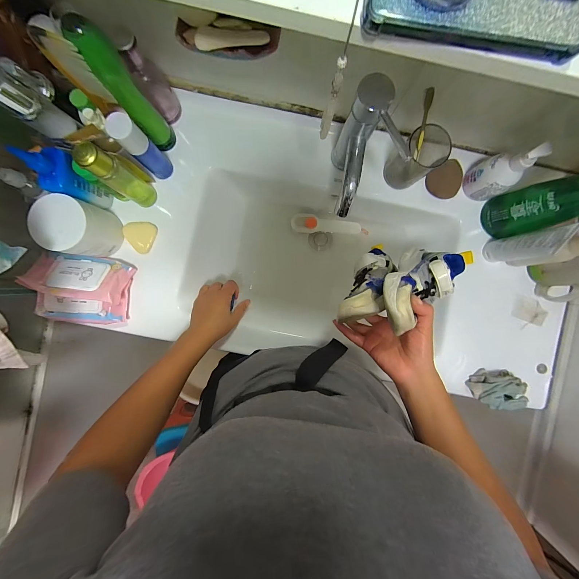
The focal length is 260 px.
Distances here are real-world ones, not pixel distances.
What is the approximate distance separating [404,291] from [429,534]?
0.803 feet

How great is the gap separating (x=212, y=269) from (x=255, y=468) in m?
0.456

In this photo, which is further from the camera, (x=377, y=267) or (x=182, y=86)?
(x=182, y=86)

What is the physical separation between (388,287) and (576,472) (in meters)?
0.513

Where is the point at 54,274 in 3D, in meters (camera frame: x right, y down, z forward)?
(-0.412, -0.027, 0.461)

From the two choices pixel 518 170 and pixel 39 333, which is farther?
pixel 39 333

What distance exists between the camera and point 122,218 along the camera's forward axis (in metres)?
0.521

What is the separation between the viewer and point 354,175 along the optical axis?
0.412 meters

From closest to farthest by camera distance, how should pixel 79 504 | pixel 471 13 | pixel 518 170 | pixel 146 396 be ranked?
pixel 471 13
pixel 79 504
pixel 146 396
pixel 518 170

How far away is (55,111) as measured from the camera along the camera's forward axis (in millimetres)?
366

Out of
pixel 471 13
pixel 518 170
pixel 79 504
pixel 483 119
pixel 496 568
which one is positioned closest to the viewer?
pixel 496 568

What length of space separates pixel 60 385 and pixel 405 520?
2.226ft

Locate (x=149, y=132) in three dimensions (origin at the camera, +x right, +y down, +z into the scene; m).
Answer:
(-0.238, -0.267, 0.446)

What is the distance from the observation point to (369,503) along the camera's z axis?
0.541 ft

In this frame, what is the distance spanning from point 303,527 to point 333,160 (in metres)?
0.535

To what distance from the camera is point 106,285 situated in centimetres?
45.6

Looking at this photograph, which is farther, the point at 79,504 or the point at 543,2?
the point at 79,504

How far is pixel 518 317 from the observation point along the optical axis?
0.528 meters

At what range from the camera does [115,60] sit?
32.8 centimetres

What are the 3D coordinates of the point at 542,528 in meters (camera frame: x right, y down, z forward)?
(0.470, 0.443, 0.487)

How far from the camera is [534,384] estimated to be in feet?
1.736

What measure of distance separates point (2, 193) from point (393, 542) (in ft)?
2.119

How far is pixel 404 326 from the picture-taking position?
0.333 metres
